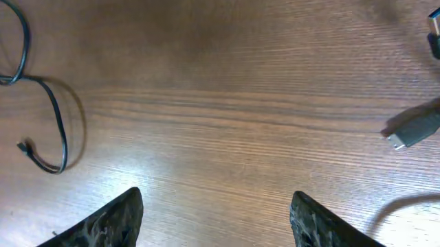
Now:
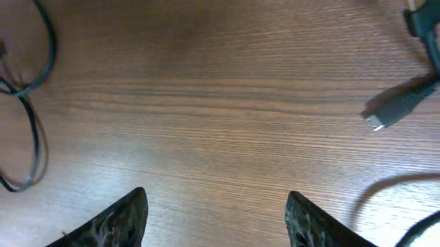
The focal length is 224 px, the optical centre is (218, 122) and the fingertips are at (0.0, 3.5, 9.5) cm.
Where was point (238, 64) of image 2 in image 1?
[257, 78]
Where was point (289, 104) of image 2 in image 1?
[308, 119]
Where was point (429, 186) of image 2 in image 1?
out of view
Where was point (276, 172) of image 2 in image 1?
[293, 186]
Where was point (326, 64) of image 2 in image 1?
[346, 82]
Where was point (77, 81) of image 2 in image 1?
[99, 90]
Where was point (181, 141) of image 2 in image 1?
[198, 151]
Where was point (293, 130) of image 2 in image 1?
[311, 145]
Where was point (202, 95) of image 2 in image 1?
[221, 107]
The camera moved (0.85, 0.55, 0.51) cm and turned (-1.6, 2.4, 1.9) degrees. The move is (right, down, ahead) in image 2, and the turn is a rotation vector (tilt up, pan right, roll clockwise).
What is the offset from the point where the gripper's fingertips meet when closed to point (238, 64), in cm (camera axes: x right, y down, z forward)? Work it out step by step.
Same point in image 1: (257, 78)
Lens distortion: small
Without the rotation = (257, 78) rotated by (1.6, -2.4, -1.9) degrees = (246, 71)
Parallax in x = 246 - 238 = 8 px, too small to triangulate
Depth by eye: about 20.4 cm
Right of the camera = (x - centre x) * depth / focal length = (238 - 218) * 20.4 / 224 = 1.8 cm
Down from the camera = (y - centre y) * depth / focal length = (64 - 122) * 20.4 / 224 = -5.3 cm
Offset = (right, down, depth) - fingertips = (1.8, -5.3, 20.4) - (0.0, 3.5, 9.5) = (1.8, -8.8, 10.9) cm
Between the fingers? no
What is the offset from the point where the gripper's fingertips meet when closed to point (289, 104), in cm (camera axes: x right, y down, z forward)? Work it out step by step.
Same point in image 1: (308, 119)
Lens distortion: small
Without the rotation = (308, 119) rotated by (1.6, -2.4, -1.9) degrees = (297, 110)
Parallax in x = 297 - 289 = 8 px, too small to triangulate
Depth by eye: about 19.4 cm
Right of the camera = (x - centre x) * depth / focal length = (289 - 218) * 19.4 / 224 = 6.1 cm
Down from the camera = (y - centre y) * depth / focal length = (104 - 122) * 19.4 / 224 = -1.6 cm
Offset = (right, down, depth) - fingertips = (6.1, -1.6, 19.4) - (0.0, 3.5, 9.5) = (6.1, -5.1, 9.9) cm
Between the fingers? no
